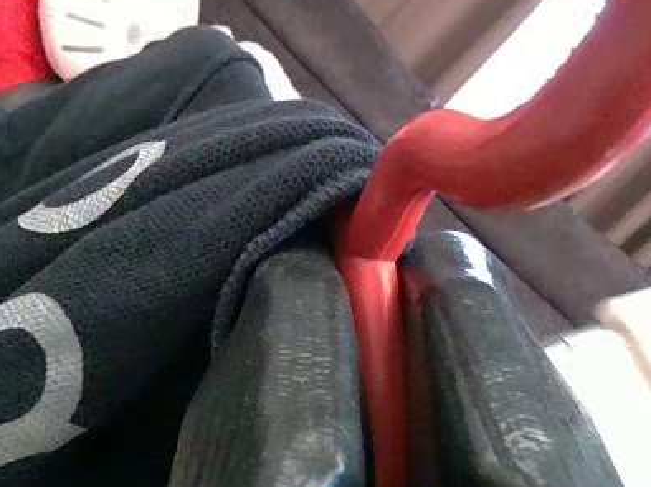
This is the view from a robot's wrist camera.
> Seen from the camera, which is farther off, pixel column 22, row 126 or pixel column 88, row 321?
pixel column 22, row 126
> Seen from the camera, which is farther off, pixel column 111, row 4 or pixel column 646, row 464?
pixel column 111, row 4
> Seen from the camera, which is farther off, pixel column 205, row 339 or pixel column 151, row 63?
pixel column 151, row 63
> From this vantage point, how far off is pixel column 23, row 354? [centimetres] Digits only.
7.9
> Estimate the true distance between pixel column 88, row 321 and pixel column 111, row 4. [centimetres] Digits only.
110.7
